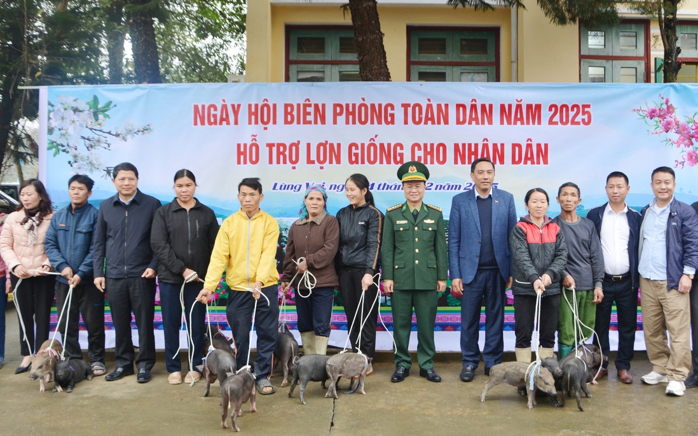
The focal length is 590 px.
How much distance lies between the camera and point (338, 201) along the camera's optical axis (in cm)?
546

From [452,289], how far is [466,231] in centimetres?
50

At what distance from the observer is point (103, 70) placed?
10.9 meters

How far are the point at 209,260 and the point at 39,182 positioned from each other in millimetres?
1762

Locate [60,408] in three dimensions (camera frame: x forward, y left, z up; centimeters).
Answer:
(423, 206, -135)

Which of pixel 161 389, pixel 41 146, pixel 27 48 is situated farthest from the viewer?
pixel 27 48

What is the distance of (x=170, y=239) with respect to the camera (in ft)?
15.7

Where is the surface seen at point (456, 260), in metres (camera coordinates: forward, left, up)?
(4.94, -0.89, -0.35)

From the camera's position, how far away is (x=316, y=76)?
825cm

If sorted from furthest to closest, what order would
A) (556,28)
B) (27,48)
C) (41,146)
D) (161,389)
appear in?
(27,48)
(556,28)
(41,146)
(161,389)

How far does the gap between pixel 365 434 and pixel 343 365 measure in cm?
72

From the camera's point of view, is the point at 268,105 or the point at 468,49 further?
the point at 468,49

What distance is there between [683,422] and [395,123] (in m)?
3.22

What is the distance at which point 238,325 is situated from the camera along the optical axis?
179 inches

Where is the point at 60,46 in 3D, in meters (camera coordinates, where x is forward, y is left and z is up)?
(9.80, 4.75, 2.82)

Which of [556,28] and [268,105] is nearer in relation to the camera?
[268,105]

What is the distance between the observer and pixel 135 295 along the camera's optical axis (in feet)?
16.0

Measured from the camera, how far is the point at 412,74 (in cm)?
829

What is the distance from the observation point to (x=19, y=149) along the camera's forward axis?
10.9 metres

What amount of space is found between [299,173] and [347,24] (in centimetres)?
353

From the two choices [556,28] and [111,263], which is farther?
[556,28]

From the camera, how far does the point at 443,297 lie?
556 cm

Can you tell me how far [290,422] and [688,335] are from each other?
307 cm
